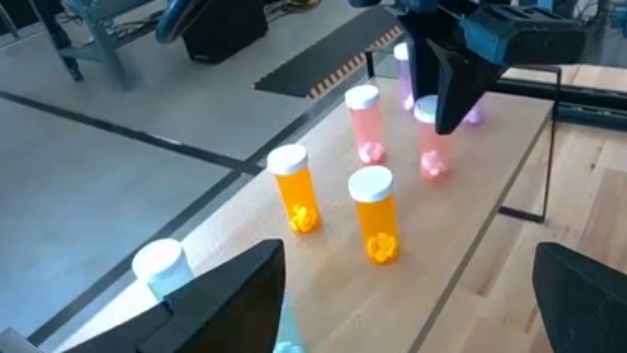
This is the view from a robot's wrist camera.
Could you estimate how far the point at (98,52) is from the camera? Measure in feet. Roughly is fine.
Roughly 12 feet

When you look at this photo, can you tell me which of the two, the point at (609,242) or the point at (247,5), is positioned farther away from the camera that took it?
The point at (247,5)

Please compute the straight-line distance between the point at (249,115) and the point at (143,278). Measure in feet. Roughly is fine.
Roughly 8 feet

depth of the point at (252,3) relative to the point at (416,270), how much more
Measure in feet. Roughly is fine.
Roughly 11 feet

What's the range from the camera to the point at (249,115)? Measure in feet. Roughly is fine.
Roughly 9 feet

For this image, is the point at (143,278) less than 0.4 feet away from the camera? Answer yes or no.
No

